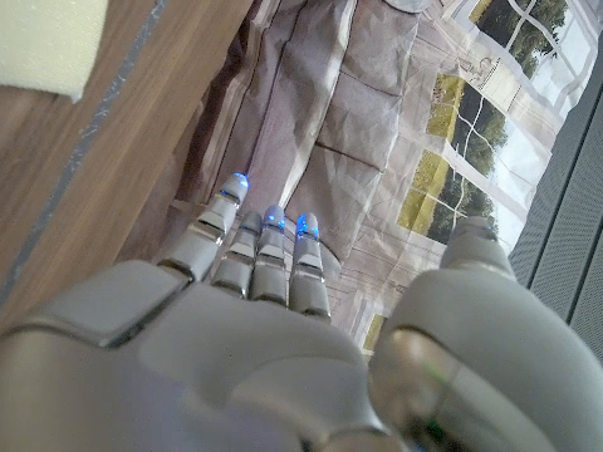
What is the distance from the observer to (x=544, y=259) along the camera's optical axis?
1.10 meters

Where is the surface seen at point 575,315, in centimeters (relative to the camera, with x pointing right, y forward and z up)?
(108.2, 111.5, -33.0)

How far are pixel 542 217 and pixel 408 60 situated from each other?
87.4 centimetres

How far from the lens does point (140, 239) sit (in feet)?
1.62

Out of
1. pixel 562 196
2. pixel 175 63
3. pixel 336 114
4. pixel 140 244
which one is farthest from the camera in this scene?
pixel 562 196

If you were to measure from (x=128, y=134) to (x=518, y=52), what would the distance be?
884mm

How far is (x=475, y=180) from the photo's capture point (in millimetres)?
634

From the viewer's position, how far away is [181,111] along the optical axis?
0.46m

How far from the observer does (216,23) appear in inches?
17.03

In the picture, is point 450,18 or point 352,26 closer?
point 352,26

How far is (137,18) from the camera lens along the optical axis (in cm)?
25.4

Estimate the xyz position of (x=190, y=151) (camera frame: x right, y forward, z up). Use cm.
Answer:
(-20.4, 51.4, 12.5)

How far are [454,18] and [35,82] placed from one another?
80.7 cm

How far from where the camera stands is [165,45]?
32.0 cm

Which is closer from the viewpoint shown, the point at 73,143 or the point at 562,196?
the point at 73,143

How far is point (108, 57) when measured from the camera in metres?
0.24

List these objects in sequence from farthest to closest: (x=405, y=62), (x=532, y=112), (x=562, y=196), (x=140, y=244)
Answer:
(x=562, y=196), (x=532, y=112), (x=405, y=62), (x=140, y=244)

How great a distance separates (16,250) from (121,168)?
14.5cm

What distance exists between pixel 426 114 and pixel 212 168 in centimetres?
44.6

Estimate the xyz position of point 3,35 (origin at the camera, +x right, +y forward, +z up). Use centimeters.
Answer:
(-14.2, 13.4, 8.3)

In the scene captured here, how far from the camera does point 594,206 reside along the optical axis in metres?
1.13

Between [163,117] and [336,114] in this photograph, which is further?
[336,114]

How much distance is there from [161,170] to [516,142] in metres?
0.82
